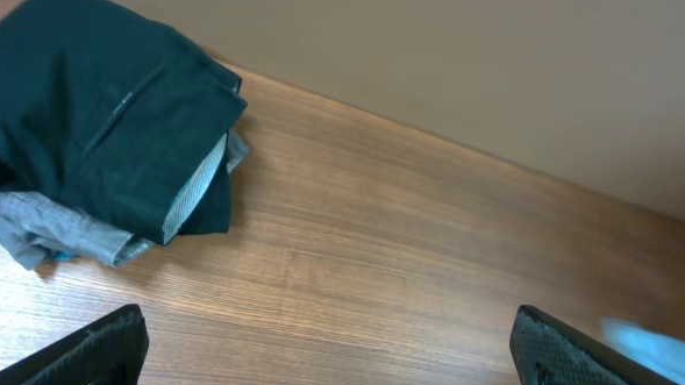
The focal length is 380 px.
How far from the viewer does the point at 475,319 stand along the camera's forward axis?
1.800ft

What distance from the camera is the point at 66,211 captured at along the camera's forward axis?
0.345 metres

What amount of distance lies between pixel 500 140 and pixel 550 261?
22.8 centimetres

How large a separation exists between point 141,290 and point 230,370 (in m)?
0.131

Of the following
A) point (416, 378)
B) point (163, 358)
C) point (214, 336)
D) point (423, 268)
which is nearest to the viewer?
point (163, 358)

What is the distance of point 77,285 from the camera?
1.265ft

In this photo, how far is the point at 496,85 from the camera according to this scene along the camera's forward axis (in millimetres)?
577

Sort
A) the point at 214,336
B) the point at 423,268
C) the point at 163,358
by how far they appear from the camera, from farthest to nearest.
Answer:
the point at 423,268 → the point at 214,336 → the point at 163,358

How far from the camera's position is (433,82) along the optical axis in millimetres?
584

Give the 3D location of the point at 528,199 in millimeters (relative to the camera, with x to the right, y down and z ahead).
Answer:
(347, 13, 711)

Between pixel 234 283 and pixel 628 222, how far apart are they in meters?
0.804

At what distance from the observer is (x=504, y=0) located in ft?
1.505

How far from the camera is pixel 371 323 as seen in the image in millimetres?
488

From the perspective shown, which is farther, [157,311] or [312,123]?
[312,123]

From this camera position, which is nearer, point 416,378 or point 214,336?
point 214,336

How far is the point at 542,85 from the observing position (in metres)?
0.568

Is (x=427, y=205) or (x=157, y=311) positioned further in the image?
(x=427, y=205)

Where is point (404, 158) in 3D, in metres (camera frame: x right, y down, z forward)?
(0.103, -0.057, 0.640)

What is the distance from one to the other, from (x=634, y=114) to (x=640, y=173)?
0.627ft

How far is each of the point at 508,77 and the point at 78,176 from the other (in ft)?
1.836

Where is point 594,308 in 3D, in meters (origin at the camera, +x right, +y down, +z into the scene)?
(0.428, 0.197, 0.647)

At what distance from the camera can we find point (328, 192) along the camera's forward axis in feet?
1.818

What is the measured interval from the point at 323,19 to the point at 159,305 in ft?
1.345
